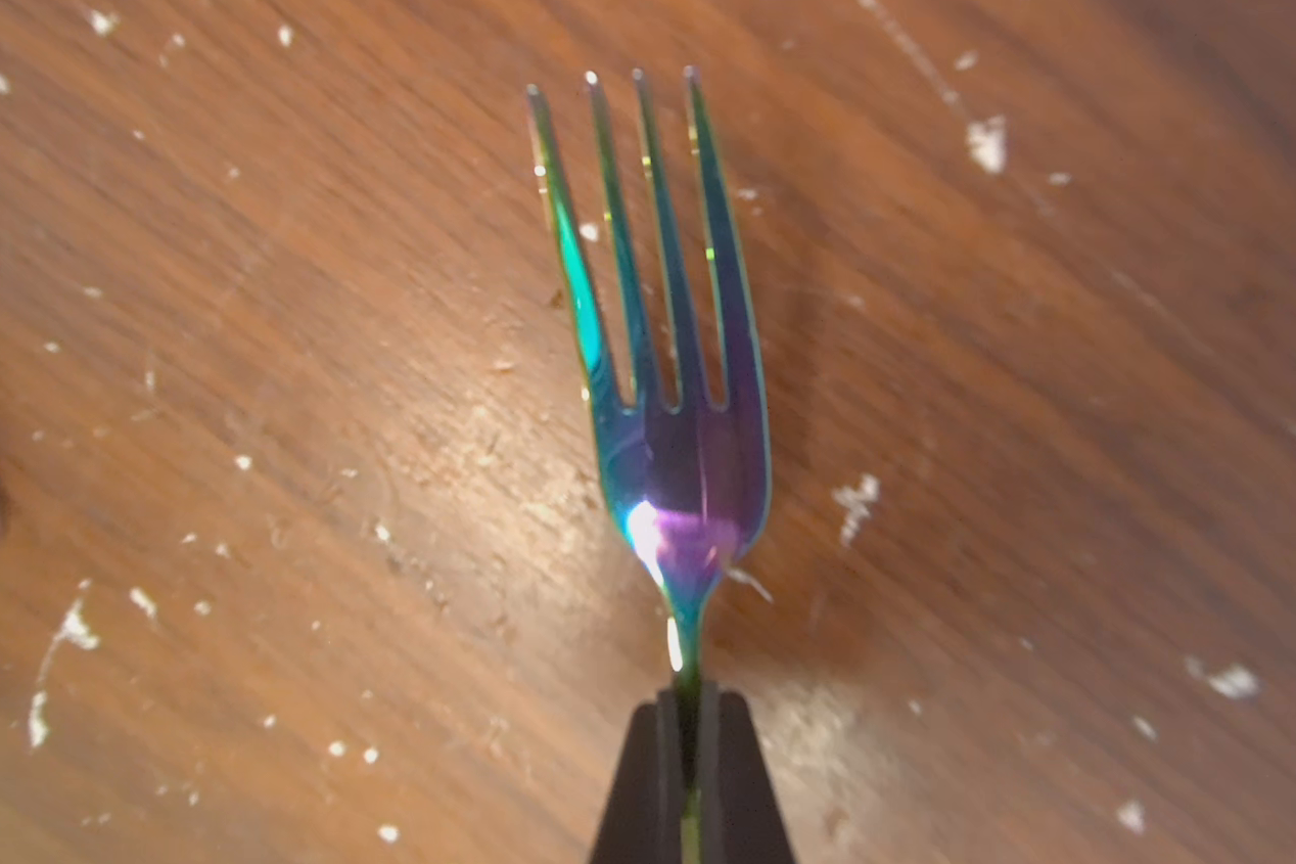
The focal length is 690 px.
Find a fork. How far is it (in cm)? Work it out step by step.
Location: (681, 444)
Edge pixels: (593, 424), (763, 388)
Span in the image = sqrt((763 - 593)**2 + (424 - 388)**2) = 174 px
Actual span ~ 2.4 cm
Distance = focal length * actual span / span in the image = 690 * 2.4 / 174 = 9.5 cm
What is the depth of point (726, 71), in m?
0.095
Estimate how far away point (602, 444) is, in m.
0.097
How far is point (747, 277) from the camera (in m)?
0.098
